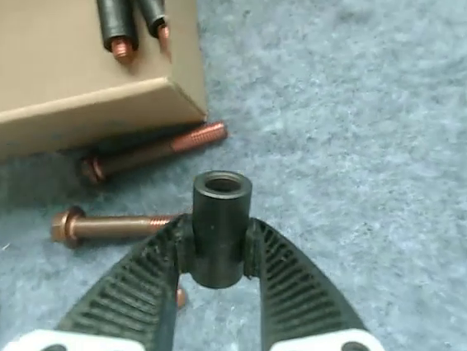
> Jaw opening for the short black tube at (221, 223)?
About 17 millimetres.
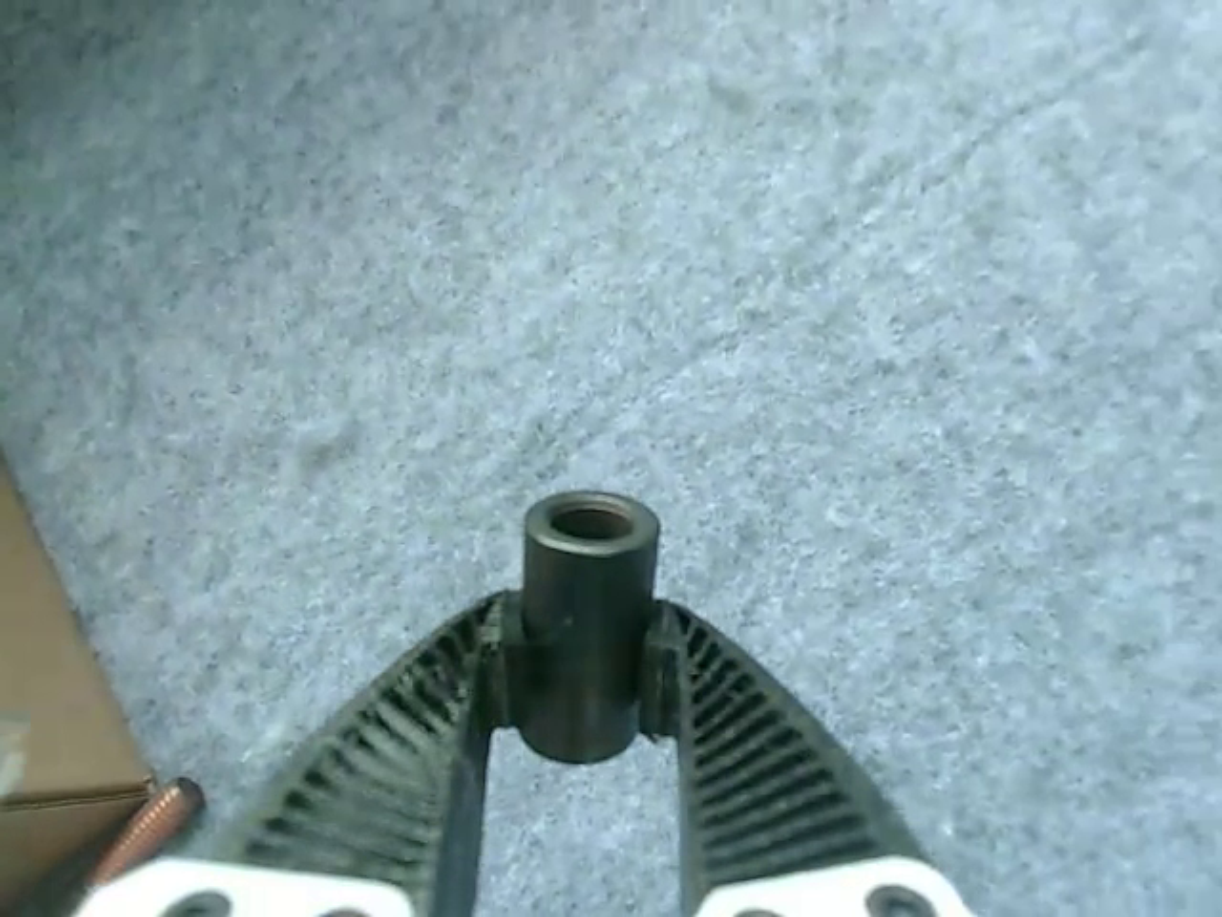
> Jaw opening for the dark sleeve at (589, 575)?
About 16 millimetres.
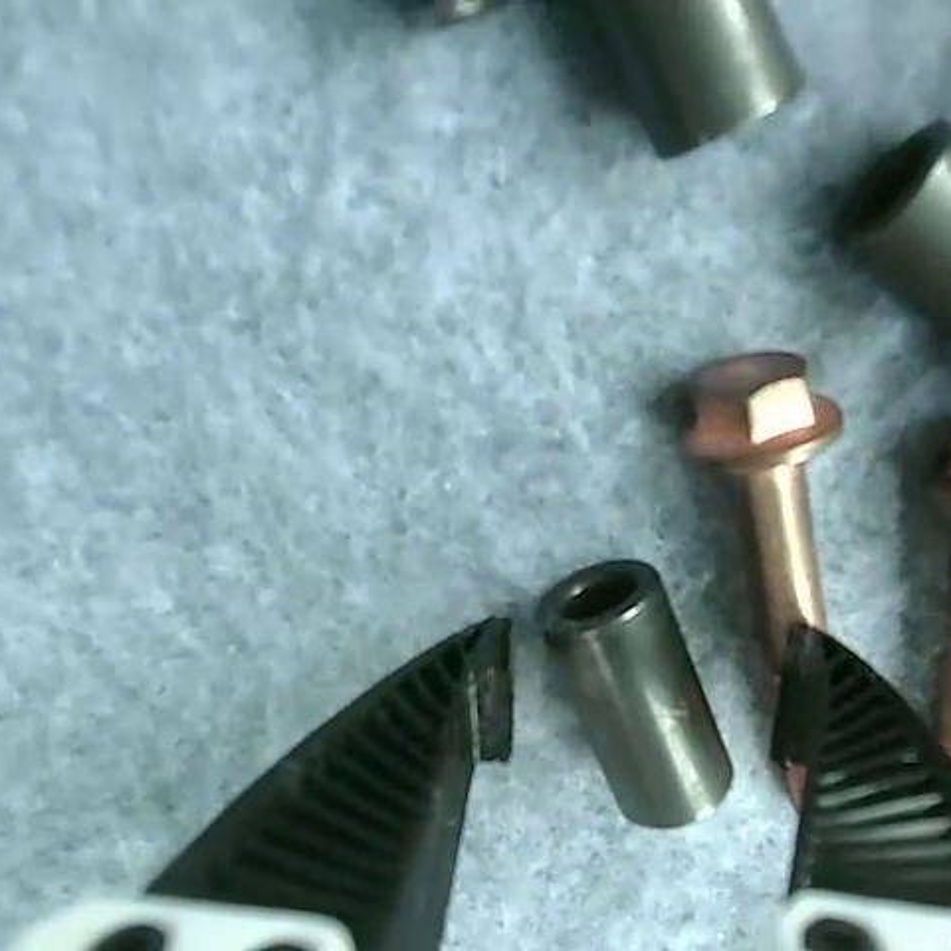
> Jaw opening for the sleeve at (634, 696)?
About 16 millimetres.
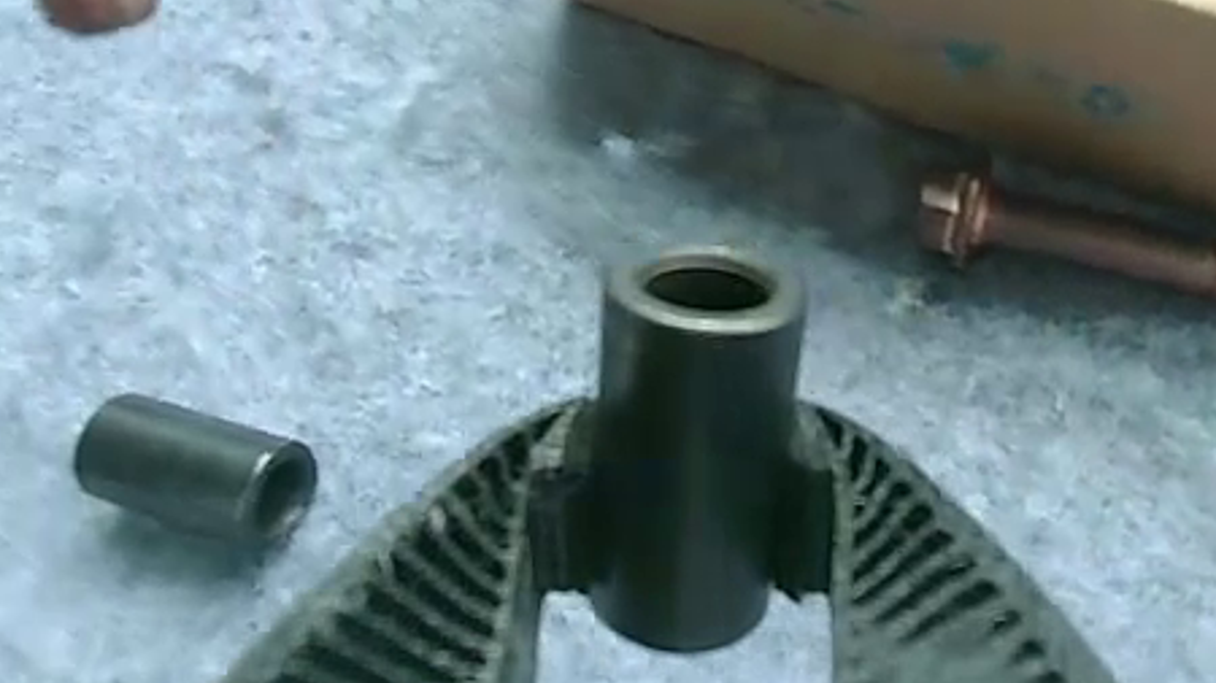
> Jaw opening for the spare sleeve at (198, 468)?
About 18 millimetres.
